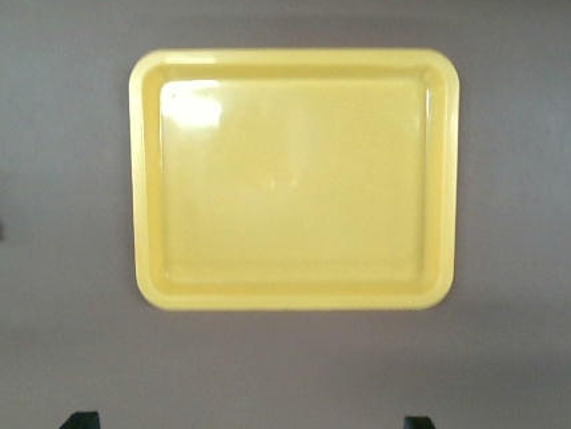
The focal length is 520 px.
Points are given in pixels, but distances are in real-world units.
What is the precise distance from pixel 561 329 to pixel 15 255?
0.613 meters

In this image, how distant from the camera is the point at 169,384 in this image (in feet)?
1.883

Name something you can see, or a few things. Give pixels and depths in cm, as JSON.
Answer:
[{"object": "yellow tray", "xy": [294, 65], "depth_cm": 53.3}]

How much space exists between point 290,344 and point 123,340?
0.616 feet

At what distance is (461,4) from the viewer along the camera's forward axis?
1.784ft

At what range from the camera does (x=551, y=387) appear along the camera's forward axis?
0.568 metres

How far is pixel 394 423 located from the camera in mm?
573

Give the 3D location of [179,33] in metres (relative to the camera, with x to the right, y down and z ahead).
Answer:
(-0.112, -0.189, 0.549)

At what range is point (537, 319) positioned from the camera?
0.563 meters

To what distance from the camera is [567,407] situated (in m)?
0.569

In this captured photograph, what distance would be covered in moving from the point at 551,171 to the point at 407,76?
18.7 centimetres

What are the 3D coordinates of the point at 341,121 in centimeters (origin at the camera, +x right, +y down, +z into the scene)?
(6.0, -9.8, 55.3)

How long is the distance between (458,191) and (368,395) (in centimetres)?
24.8

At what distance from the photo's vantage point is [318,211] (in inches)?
22.06

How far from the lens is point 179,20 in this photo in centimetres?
54.9
